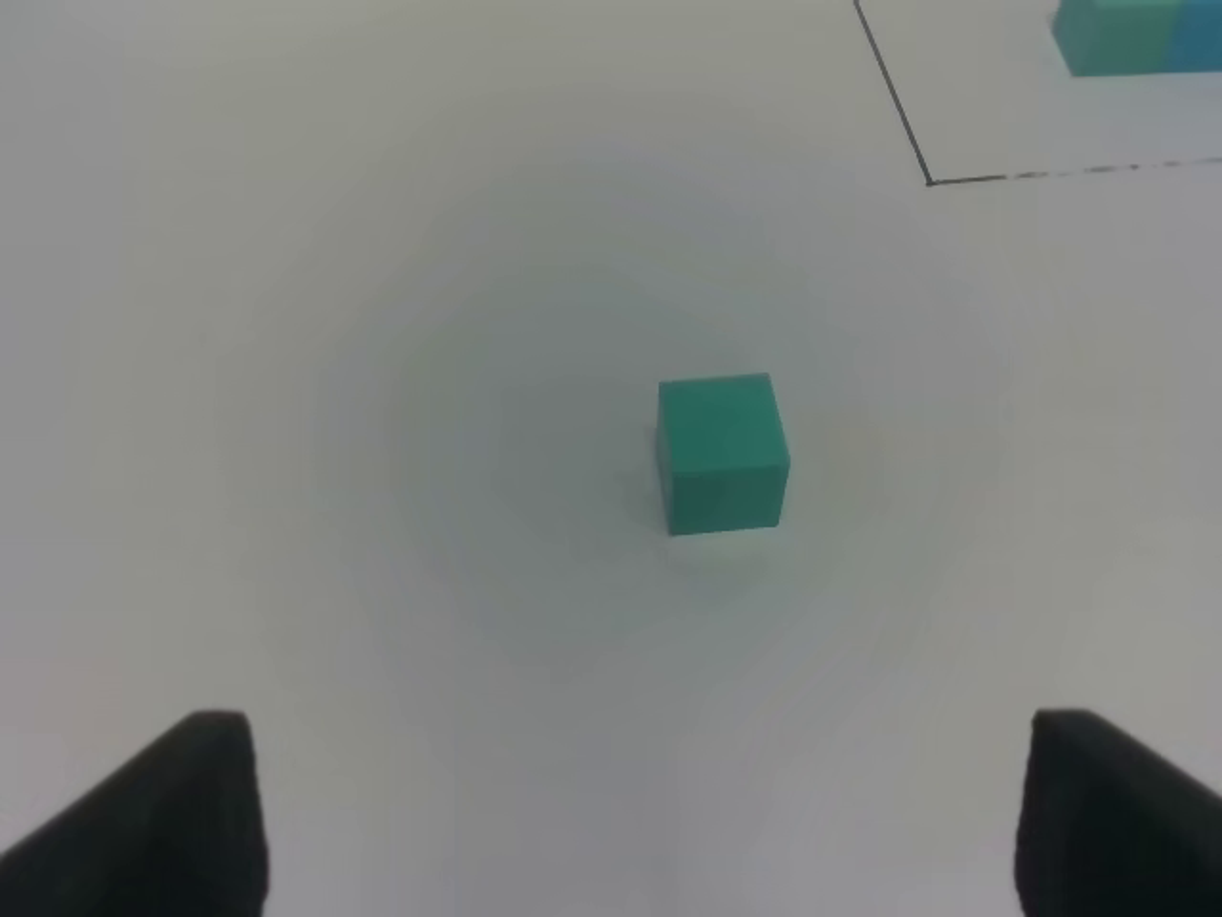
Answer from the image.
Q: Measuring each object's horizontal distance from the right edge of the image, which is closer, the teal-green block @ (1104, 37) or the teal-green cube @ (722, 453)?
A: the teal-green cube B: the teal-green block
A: B
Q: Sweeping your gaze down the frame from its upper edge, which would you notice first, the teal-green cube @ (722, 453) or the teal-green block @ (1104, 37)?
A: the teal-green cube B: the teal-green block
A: B
